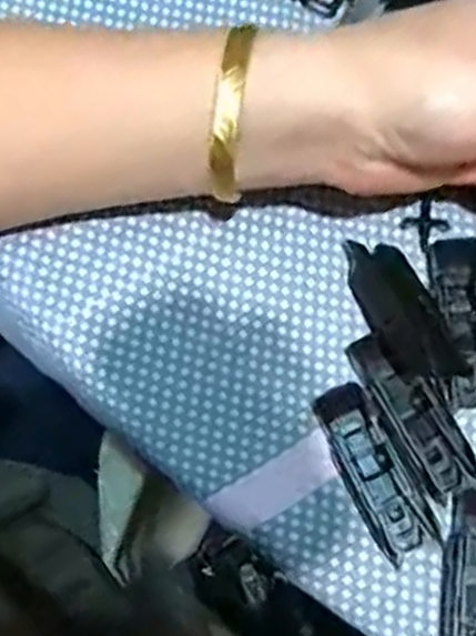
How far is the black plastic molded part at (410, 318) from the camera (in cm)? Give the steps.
Opposite edges: (358, 243), (426, 377)
Physical size ≈ 5.8 cm
Size in the image = √((426 − 358)² + (377 − 243)²) = 150 px
Focal length ≈ 790 px
Distance = focal length × physical size / size in the image = 790 × 5.8 / 150 = 30.5 cm
